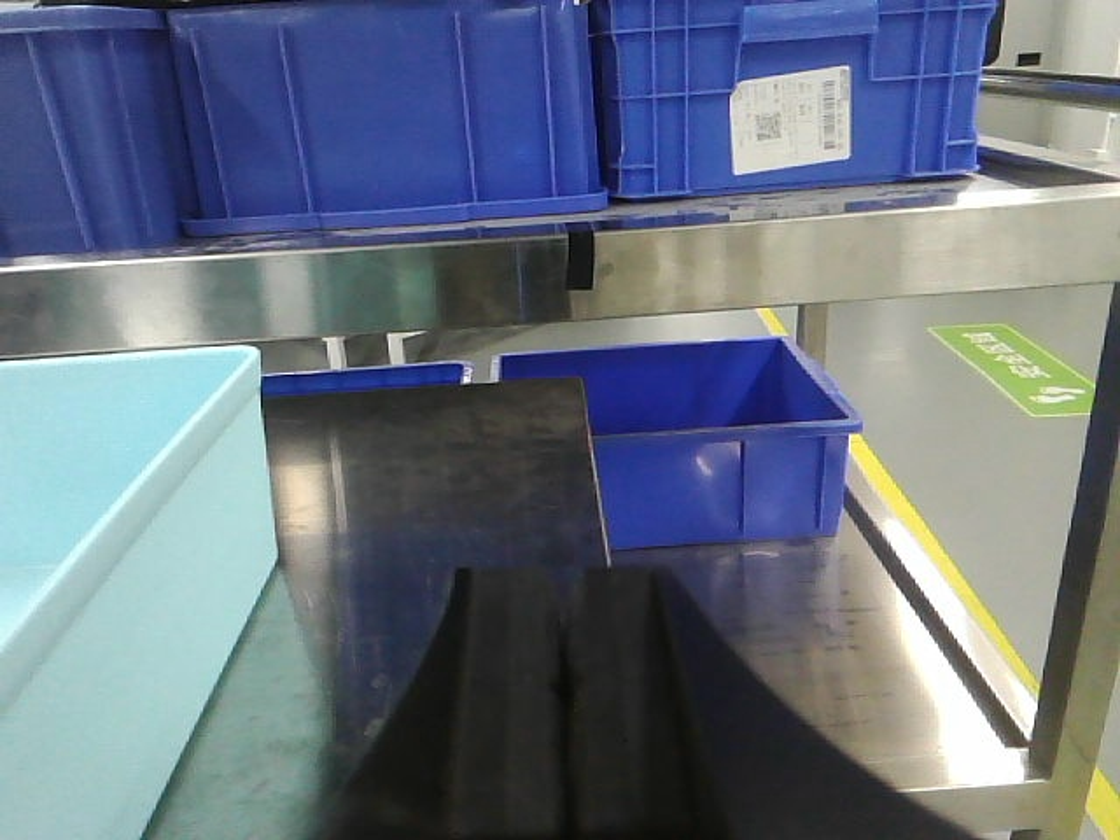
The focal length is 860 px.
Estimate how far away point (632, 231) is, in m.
0.552
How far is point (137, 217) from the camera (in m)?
0.635
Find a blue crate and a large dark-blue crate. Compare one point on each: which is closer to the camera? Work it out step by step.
Blue crate: pixel (721, 436), depth ≈ 106.7 cm
Large dark-blue crate: pixel (725, 95), depth ≈ 71.4 cm
Depths: 71.4 < 106.7
Closer to the camera: large dark-blue crate
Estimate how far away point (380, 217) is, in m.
0.718
